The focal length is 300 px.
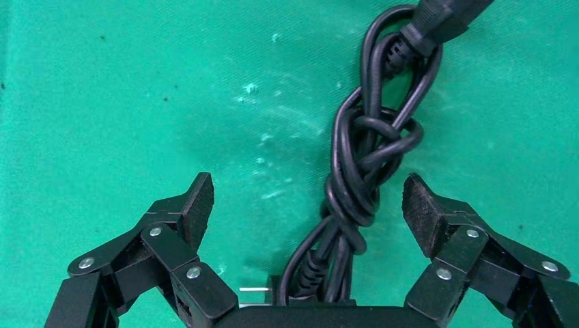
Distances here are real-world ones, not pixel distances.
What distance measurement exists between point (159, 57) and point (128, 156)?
2.47 inches

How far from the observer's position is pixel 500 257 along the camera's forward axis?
4.03 inches

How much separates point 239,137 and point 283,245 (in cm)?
7.3

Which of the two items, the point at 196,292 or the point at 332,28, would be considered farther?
the point at 332,28

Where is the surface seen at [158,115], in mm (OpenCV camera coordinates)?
(-78, -31, 176)

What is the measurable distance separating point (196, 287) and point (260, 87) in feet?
0.389

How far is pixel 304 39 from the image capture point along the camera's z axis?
162 millimetres

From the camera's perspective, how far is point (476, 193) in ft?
0.576

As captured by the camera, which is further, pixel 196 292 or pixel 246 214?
pixel 246 214

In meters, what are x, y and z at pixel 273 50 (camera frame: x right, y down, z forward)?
(-0.009, -0.065, 0.164)

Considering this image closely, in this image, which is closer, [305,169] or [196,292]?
[196,292]

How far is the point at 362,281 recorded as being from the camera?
193 mm

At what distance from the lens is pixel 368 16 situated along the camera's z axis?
0.157 m

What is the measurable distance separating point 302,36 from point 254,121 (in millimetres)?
54

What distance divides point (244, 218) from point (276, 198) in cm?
2.4

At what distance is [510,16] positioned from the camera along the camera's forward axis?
0.155 m

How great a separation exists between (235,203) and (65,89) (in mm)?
122

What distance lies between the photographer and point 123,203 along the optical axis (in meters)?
0.189

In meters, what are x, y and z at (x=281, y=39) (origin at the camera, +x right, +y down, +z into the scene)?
(-0.005, -0.070, 0.163)

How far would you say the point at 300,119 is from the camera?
0.171 m

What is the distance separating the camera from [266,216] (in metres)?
0.185
